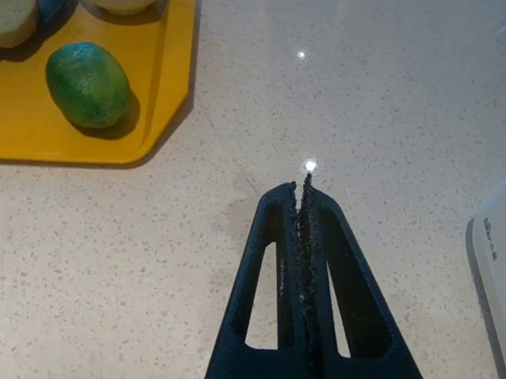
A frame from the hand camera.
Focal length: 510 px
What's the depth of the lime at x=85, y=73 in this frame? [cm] 38.9 centimetres
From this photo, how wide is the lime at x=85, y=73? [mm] 62 millimetres
